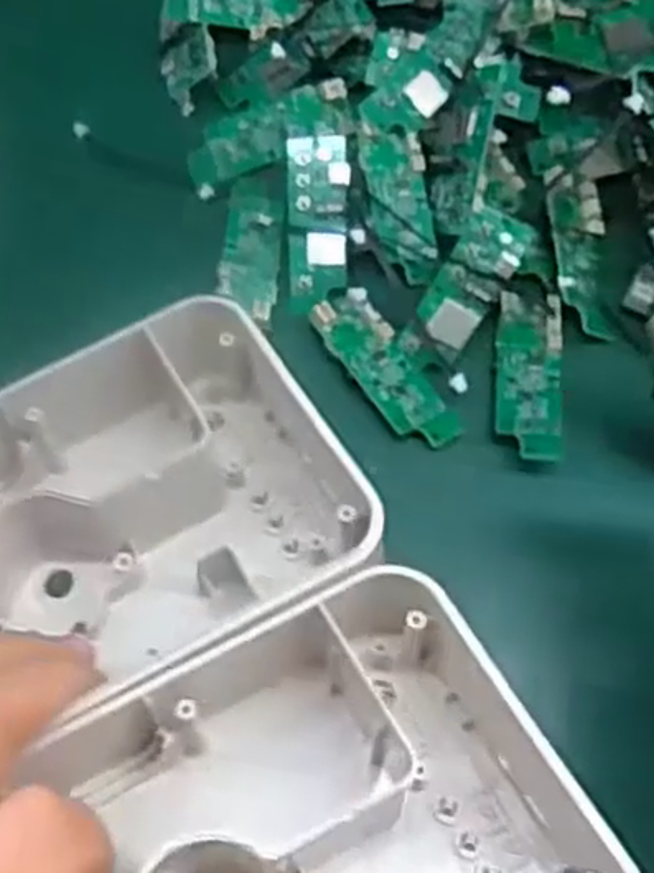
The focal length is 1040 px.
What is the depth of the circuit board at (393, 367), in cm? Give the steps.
Edges: (328, 298), (440, 447)
Actual size ≈ 7.1 cm
Size in pixels = √((440 − 328)² + (447 − 298)²) = 186 px
Depth = focal length × actual size ÷ size in pixels = 1040 × 7.1 ÷ 186 = 39.7 cm
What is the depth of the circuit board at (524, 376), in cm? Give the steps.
Edges: (529, 297), (527, 461)
Actual size ≈ 6.2 cm
Size in pixels = √((529 − 527)² + (461 − 297)²) = 164 px
Depth = focal length × actual size ÷ size in pixels = 1040 × 6.2 ÷ 164 = 39.3 cm
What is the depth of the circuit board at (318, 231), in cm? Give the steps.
Edges: (318, 131), (320, 301)
Actual size ≈ 6.8 cm
Size in pixels = √((320 − 318)² + (301 − 131)²) = 170 px
Depth = focal length × actual size ÷ size in pixels = 1040 × 6.8 ÷ 170 = 41.6 cm
